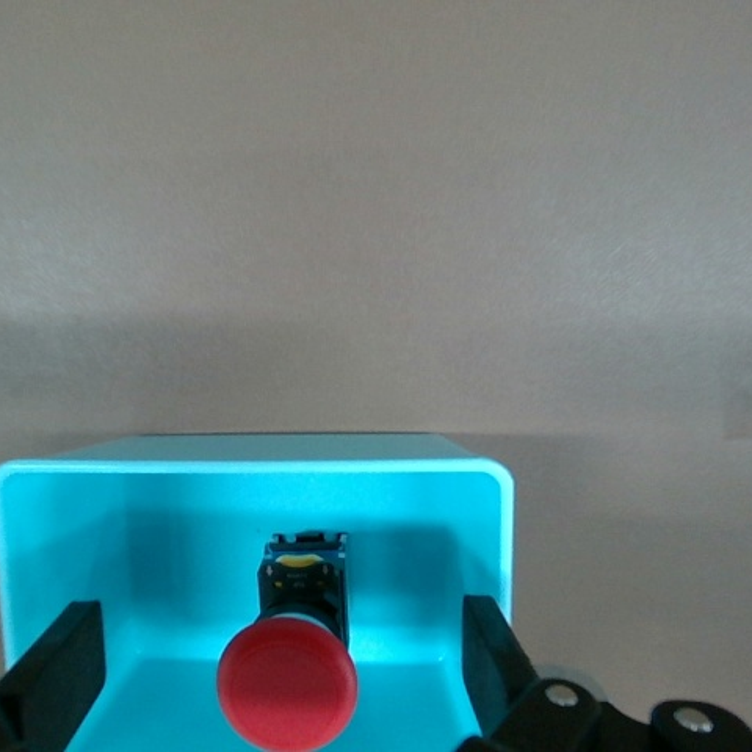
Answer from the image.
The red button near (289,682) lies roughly 1.7 cm from the fingertips.
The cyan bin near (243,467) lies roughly 4.1 cm from the fingertips.
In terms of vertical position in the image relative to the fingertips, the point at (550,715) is further down.
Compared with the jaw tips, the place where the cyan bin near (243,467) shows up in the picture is higher.
